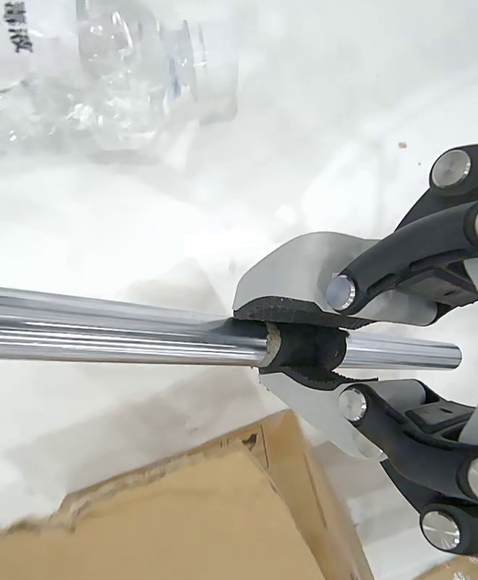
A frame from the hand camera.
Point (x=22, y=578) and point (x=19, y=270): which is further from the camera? Point (x=19, y=270)
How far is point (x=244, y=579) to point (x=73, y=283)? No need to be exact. 76 centimetres
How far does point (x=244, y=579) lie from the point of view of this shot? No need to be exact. 15 centimetres
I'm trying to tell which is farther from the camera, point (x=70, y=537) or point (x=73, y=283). Point (x=73, y=283)
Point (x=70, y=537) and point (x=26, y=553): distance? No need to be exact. 2 centimetres
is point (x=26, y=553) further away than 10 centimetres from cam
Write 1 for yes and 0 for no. 1
